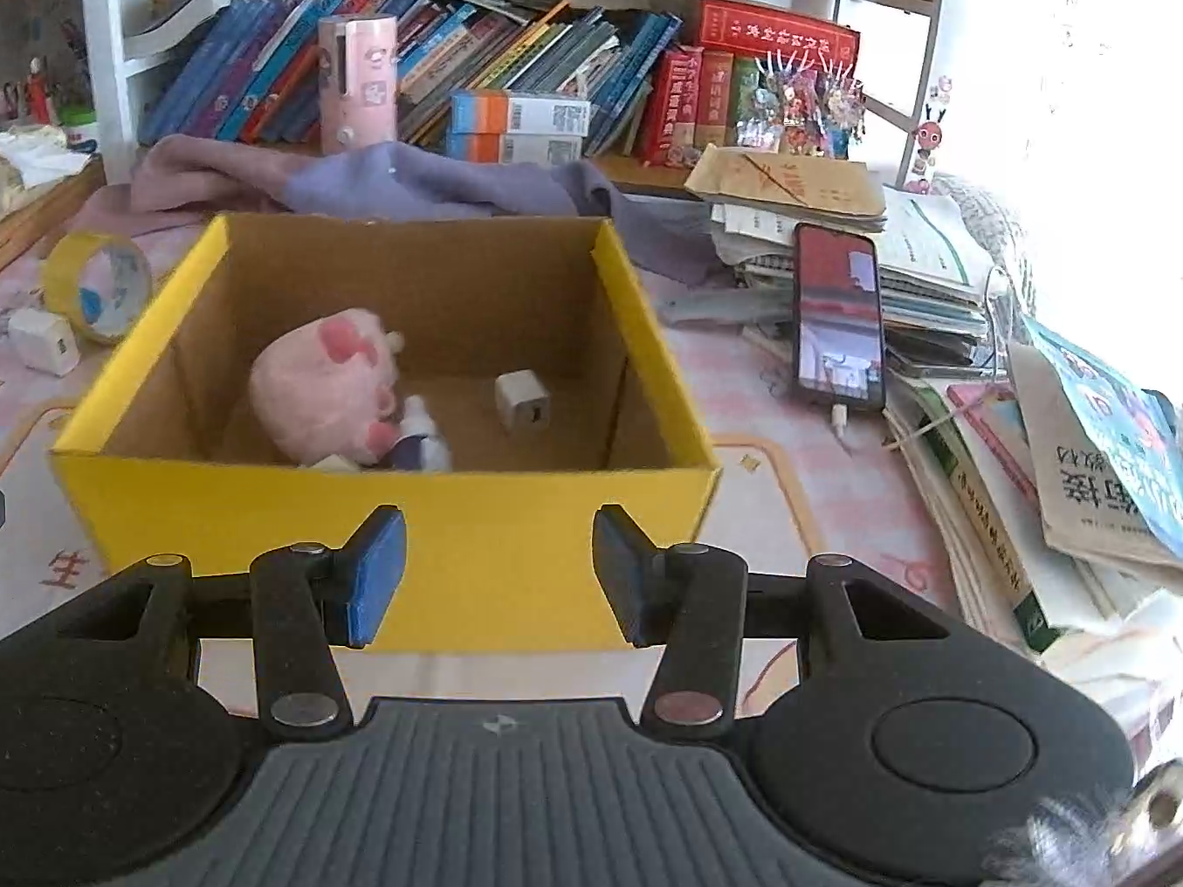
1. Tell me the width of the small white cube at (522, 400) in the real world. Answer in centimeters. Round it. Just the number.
3
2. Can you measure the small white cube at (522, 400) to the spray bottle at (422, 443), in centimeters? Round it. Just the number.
7
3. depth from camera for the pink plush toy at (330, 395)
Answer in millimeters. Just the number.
327
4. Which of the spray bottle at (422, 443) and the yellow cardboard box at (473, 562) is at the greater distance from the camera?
spray bottle
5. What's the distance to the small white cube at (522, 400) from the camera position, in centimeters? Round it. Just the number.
38
